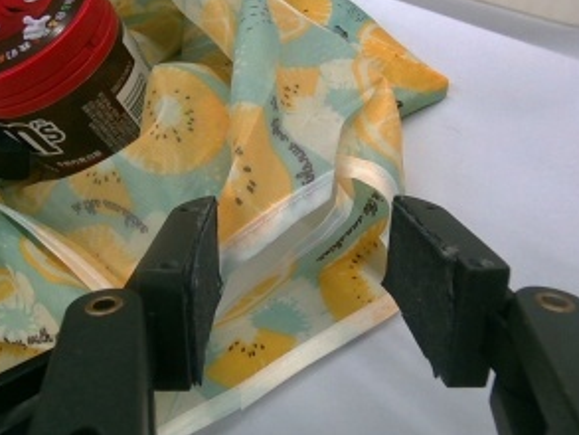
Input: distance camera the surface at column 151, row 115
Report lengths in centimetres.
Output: Looks like 15.2 centimetres.
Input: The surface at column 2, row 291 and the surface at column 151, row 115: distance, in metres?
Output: They're about 0.081 metres apart.
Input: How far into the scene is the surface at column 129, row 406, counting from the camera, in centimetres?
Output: Close to 5.1 centimetres.
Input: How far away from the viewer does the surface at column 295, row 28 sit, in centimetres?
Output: That's 14.6 centimetres.
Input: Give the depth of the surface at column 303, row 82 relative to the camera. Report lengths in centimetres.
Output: 14.1 centimetres, roughly.
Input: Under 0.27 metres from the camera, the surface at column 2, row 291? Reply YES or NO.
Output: YES.
